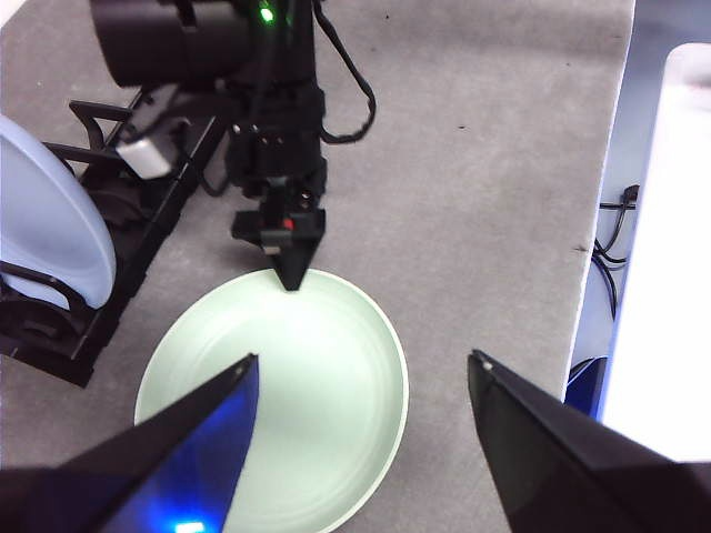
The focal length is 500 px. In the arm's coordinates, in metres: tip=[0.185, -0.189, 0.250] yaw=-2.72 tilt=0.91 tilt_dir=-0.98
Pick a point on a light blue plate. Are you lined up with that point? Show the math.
Light blue plate: pixel (44, 222)
Where the gripper would land, going straight down: (441, 490)
Offset right in the picture ≈ -0.291 m
Offset up in the picture ≈ 0.193 m
Picture right, in the arm's axes = (cos(yaw), sin(yaw)) = (cos(-2.72), sin(-2.72)) = (-0.912, -0.409)
Picture up, in the arm's axes = (-sin(yaw), cos(yaw)) = (0.409, -0.912)
Move = offset right · picture right + offset up · picture up = -0.291 · (-0.912, -0.409) + 0.193 · (0.409, -0.912) = (0.344, -0.057) m
New position = tip + move = (0.185, -0.189) + (0.344, -0.057) = (0.529, -0.246) m
Distance to move = √(0.344² + (-0.057)²) = 0.349 m
Lined up (within 0.02 m)? 0.349 ≥ 0.02, so no
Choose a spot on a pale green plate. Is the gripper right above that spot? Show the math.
Pale green plate: pixel (278, 400)
Where the gripper would land, going straight down: (441, 490)
Offset right in the picture ≈ -0.118 m
Offset up in the picture ≈ 0.066 m
Picture right, in the arm's axes = (cos(yaw), sin(yaw)) = (cos(-2.72), sin(-2.72)) = (-0.912, -0.409)
Picture up, in the arm's axes = (-sin(yaw), cos(yaw)) = (0.409, -0.912)
Move = offset right · picture right + offset up · picture up = -0.118 · (-0.912, -0.409) + 0.066 · (0.409, -0.912) = (0.135, -0.012) m
New position = tip + move = (0.185, -0.189) + (0.135, -0.012) = (0.320, -0.201) m
Distance to move = √(0.135² + (-0.012)²) = 0.136 m
Lined up (within 0.02 m)? 0.136 ≥ 0.02, so no
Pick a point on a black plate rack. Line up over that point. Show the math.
Black plate rack: pixel (66, 322)
Where the gripper would land, going straight down: (441, 490)
Offset right in the picture ≈ -0.300 m
Offset up in the picture ≈ 0.133 m
Picture right, in the arm's axes = (cos(yaw), sin(yaw)) = (cos(-2.72), sin(-2.72)) = (-0.912, -0.409)
Picture up, in the arm's axes = (-sin(yaw), cos(yaw)) = (0.409, -0.912)
Move = offset right · picture right + offset up · picture up = -0.300 · (-0.912, -0.409) + 0.133 · (0.409, -0.912) = (0.328, 0.001) m
New position = tip + move = (0.185, -0.189) + (0.328, 0.001) = (0.513, -0.188) m
Distance to move = √(0.328² + 0.001²) = 0.328 m
Lined up to begin with (within 0.02 m)? 0.328 ≥ 0.02, so no
